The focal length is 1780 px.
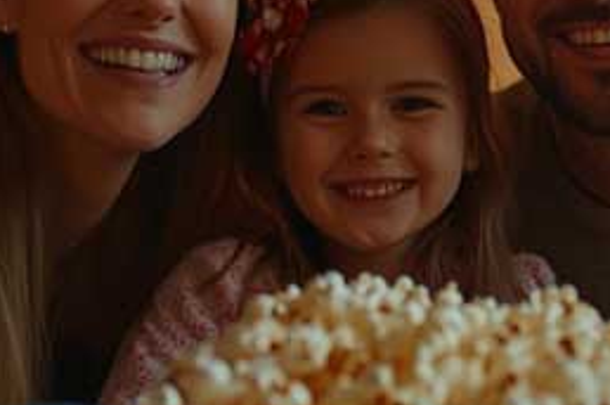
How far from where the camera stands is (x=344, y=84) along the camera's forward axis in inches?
86.9

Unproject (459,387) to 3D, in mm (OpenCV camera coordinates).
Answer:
(100, 119, 1152)

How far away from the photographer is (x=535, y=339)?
119 cm

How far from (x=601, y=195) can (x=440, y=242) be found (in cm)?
22

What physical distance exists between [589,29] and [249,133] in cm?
49

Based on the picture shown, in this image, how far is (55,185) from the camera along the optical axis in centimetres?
230

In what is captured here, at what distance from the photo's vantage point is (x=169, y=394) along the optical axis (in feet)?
3.77

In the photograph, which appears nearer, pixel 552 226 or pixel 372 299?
pixel 372 299

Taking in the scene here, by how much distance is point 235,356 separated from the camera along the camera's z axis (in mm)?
1223

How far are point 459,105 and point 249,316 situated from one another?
1019 millimetres

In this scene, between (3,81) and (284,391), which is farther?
(3,81)

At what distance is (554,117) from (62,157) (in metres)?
0.64

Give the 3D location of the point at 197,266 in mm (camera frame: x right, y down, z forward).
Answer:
(-135, 80, 2246)

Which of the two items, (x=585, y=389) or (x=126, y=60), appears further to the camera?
(x=126, y=60)

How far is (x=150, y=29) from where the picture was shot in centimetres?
211

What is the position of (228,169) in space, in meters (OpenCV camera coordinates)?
(-0.10, -0.04, 2.35)

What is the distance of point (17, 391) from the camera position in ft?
6.88

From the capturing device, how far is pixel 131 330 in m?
2.24

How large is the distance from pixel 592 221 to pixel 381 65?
330mm

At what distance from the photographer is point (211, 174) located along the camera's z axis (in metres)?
2.36

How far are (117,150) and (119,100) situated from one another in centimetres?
14
